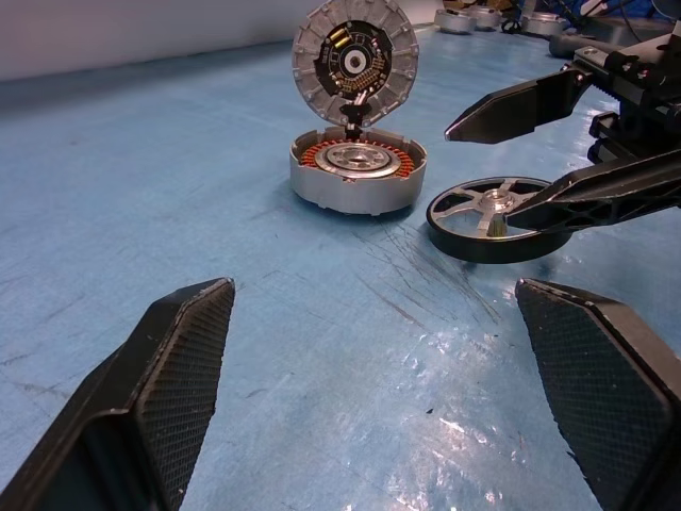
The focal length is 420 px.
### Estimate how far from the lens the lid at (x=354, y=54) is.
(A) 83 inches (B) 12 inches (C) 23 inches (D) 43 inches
B

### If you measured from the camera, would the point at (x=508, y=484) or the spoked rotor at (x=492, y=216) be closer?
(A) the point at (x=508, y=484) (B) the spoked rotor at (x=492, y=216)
A

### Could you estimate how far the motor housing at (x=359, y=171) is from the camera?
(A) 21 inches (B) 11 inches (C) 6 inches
B

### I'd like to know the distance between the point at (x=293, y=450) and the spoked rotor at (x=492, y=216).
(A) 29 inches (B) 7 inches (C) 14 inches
B

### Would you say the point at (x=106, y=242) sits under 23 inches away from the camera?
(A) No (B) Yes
B

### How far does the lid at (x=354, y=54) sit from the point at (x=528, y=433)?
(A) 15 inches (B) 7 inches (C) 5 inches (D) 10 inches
D

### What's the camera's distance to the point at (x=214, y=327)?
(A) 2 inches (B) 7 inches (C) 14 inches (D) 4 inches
D

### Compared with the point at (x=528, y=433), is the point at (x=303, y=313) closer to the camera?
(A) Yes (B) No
B

